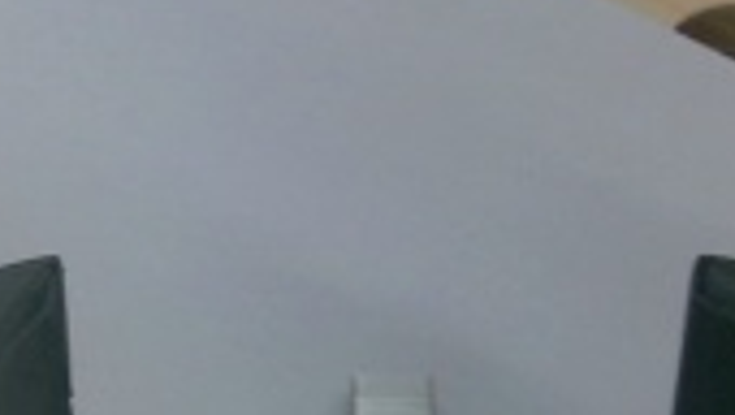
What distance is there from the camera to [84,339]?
0.15 m

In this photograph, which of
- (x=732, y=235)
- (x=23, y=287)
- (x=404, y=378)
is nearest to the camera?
(x=23, y=287)

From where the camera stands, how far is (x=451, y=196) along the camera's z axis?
6.87 inches

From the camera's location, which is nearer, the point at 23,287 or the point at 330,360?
the point at 23,287

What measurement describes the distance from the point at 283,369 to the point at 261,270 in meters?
0.02

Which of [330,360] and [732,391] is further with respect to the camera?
[330,360]

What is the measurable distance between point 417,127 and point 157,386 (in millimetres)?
70

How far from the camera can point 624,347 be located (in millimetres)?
161

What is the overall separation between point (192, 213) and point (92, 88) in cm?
3.6

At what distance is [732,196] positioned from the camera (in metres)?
0.18

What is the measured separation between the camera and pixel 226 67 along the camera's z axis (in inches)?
7.34

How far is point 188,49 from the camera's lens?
18.8cm

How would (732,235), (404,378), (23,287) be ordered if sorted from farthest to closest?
1. (732,235)
2. (404,378)
3. (23,287)

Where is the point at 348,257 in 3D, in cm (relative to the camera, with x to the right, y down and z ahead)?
(-0.4, 0.9, 16.6)

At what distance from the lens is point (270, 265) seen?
0.16 m

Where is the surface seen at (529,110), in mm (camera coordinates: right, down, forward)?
(31, -19, 186)

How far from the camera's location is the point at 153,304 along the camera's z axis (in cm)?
15.9

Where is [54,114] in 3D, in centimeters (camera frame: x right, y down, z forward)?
(-6.1, -1.8, 17.8)

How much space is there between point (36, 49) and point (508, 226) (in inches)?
3.89

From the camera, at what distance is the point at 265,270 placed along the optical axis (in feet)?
0.54

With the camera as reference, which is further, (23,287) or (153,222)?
(153,222)

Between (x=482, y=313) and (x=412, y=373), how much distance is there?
0.68 inches
